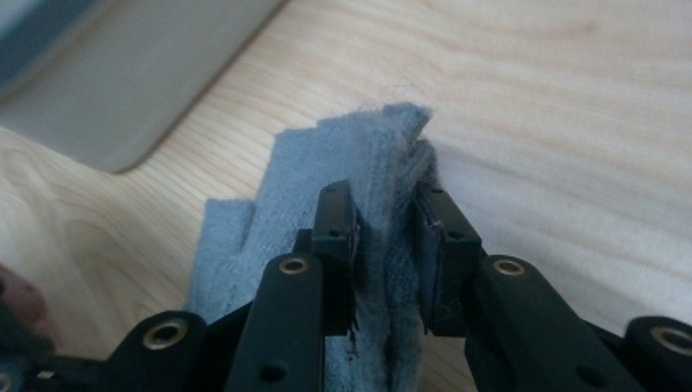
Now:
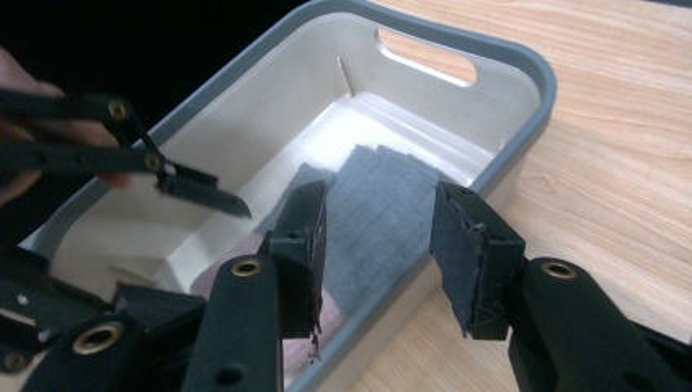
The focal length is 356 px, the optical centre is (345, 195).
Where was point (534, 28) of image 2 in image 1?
out of view
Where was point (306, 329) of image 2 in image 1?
on the gripper
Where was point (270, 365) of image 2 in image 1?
on the gripper
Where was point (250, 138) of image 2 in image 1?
out of view
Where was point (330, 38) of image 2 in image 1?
out of view
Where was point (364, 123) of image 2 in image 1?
out of view
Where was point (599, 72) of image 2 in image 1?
out of view
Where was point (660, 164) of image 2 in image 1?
out of view
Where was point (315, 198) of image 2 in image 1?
on the gripper
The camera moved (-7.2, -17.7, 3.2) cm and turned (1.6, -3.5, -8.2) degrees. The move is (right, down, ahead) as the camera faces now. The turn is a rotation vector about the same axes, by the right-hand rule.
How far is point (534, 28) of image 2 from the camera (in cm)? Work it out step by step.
Same point in image 1: out of view, so can't triangulate
Depth ≈ 30.3 cm
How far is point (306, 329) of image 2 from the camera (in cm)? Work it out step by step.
Same point in image 1: it moves with the camera, so can't triangulate
Depth ≈ 8.0 cm
